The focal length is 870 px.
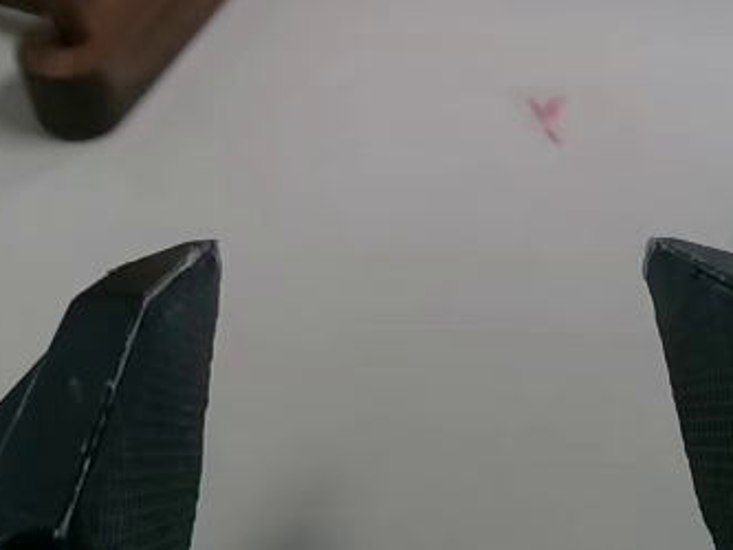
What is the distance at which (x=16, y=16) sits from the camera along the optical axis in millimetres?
226

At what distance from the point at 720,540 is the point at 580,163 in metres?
0.121

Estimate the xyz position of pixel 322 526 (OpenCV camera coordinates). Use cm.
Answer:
(-0.7, 4.0, 14.1)

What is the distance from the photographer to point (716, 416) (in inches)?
3.49

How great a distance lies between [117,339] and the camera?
0.242 ft

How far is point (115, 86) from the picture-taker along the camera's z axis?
19.3 centimetres

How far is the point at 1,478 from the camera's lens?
64 mm

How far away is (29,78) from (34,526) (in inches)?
5.96

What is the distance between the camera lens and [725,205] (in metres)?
0.193

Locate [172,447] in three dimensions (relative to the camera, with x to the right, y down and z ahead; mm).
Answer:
(-19, 16, 84)

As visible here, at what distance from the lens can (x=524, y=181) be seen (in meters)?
0.195

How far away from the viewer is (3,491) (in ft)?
0.205

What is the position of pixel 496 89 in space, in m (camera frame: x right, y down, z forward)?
(0.032, -0.046, 0.214)

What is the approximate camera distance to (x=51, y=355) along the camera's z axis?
73 millimetres
